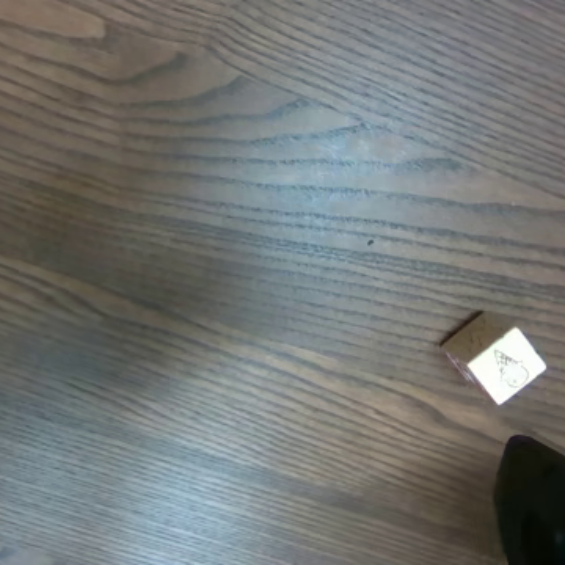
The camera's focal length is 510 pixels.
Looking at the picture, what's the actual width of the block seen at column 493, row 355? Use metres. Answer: 0.034m
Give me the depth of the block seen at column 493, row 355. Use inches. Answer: 9.8in
